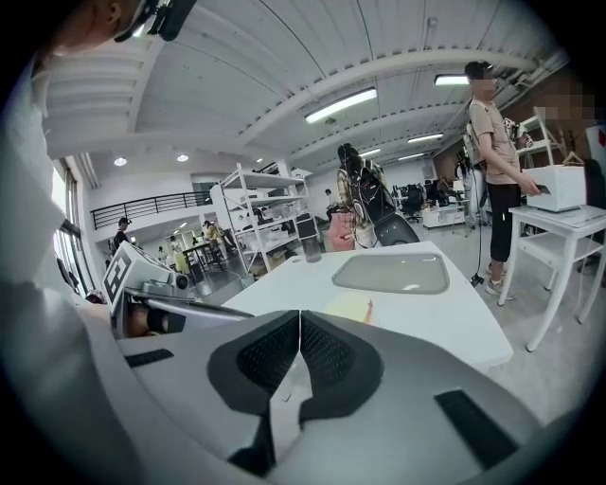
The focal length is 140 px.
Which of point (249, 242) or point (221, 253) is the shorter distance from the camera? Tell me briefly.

That's point (249, 242).

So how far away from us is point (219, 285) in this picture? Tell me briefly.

I'd say 7.0 ft.

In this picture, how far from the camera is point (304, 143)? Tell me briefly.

It's about 11.8 ft away.

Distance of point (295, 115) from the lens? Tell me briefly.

The depth is 7.5 ft.

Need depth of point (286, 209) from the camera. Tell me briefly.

Depth: 9.6 ft.

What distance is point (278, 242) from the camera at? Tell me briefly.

7.8 ft from the camera.

